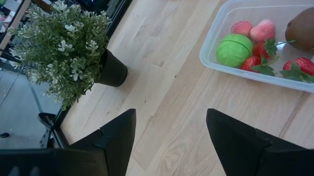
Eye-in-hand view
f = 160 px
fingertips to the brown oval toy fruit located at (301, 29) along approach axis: 10.4 centimeters.
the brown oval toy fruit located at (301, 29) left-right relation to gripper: Right.
